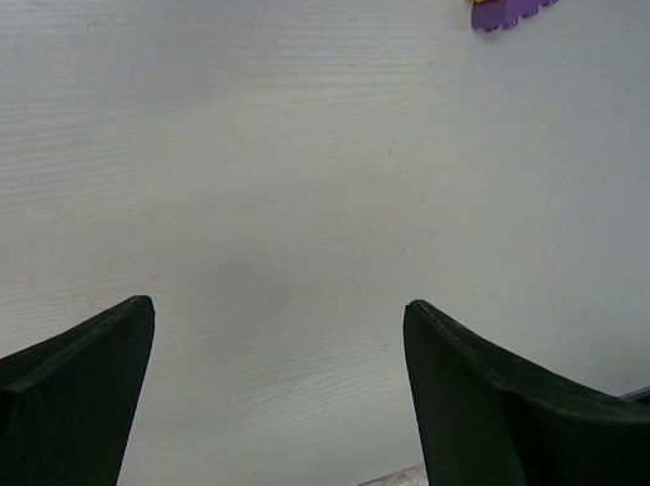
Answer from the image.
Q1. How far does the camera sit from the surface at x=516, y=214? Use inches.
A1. 14.7 in.

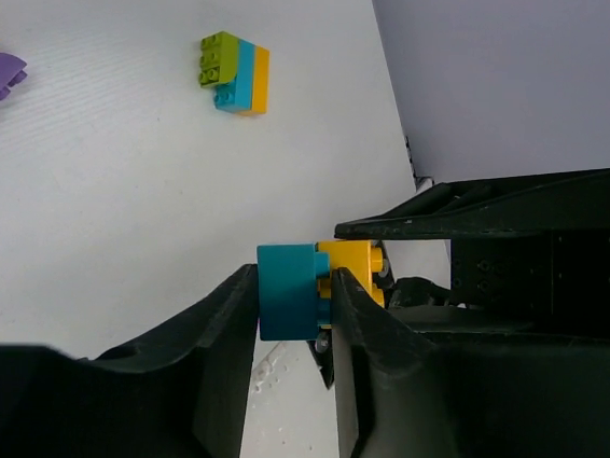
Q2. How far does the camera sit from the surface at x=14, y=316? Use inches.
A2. 11.8 in.

